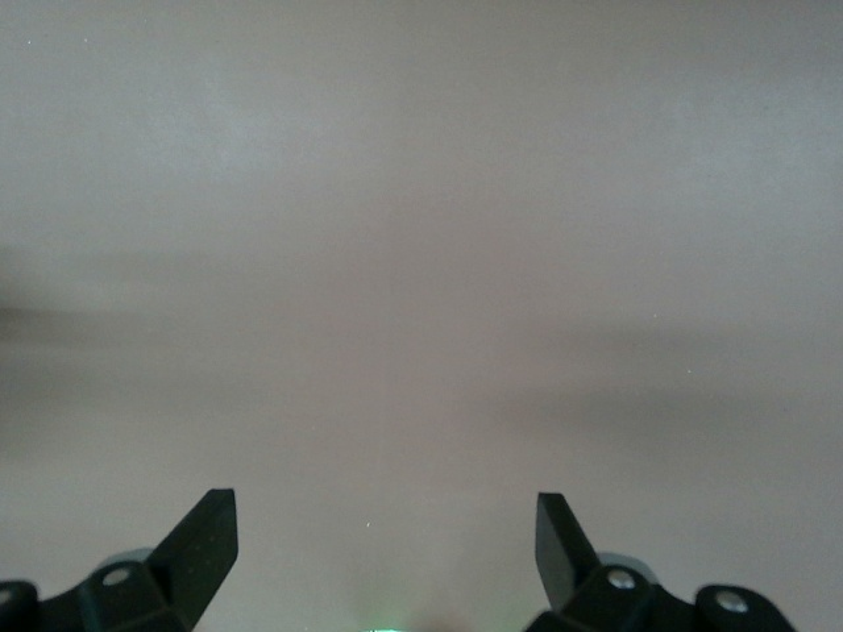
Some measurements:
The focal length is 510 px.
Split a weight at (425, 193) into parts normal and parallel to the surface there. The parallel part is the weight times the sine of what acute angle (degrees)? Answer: 0°.
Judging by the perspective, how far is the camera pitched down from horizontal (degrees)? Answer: 78°.
